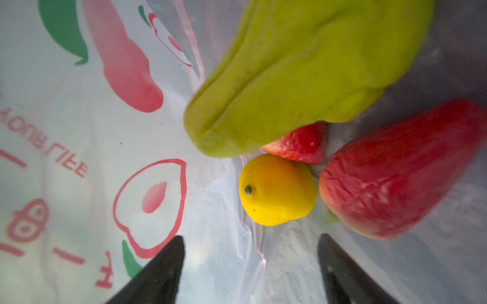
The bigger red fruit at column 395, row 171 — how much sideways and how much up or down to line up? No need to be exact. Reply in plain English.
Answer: 6 cm to the right and 5 cm up in the tool frame.
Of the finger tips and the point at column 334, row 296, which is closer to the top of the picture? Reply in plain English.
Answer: The finger tips are closer to the top edge than the point at column 334, row 296.
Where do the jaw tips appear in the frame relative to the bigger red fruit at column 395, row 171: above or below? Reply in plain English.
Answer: In the frame, the jaw tips are below the bigger red fruit at column 395, row 171.
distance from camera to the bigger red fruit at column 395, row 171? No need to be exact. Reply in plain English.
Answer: It's about 7 cm away.
